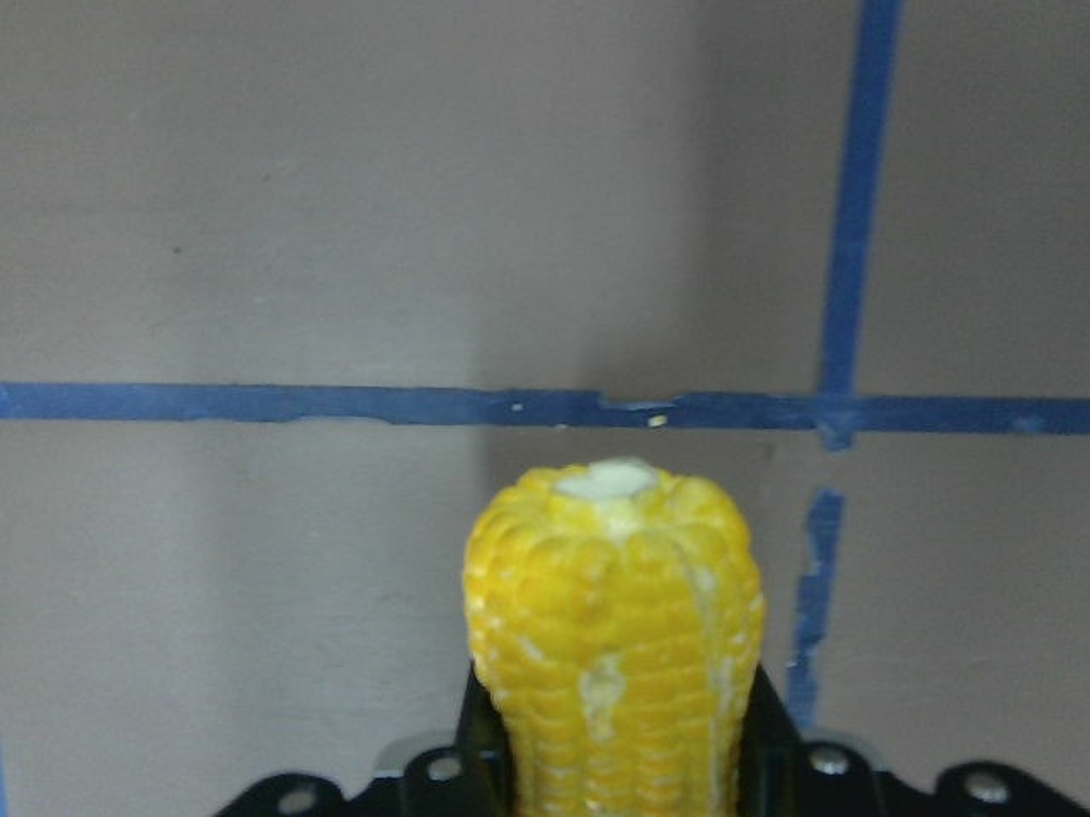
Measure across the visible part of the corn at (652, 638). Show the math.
Physical size: about 4.9 cm
Edges: (469, 638), (760, 638)
Size in pixels = 760 - 469 = 291 px
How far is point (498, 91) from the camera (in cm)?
20.7
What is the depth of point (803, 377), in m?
0.22
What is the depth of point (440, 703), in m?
0.24
